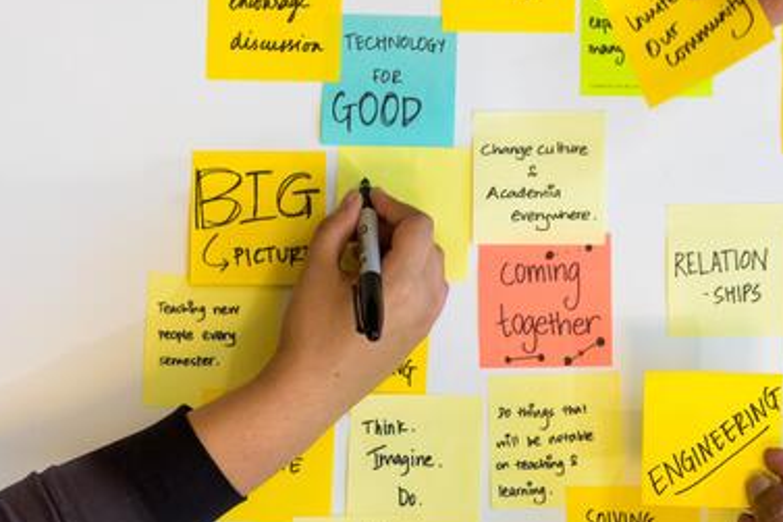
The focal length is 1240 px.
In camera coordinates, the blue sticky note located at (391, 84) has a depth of 0.717 m.
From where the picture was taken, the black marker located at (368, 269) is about 0.654 m away.
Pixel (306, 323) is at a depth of 0.679 m.
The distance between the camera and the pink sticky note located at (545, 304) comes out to 0.724 m.
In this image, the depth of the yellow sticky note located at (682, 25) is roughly 0.684 m.
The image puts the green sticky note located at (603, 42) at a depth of 0.719 m.
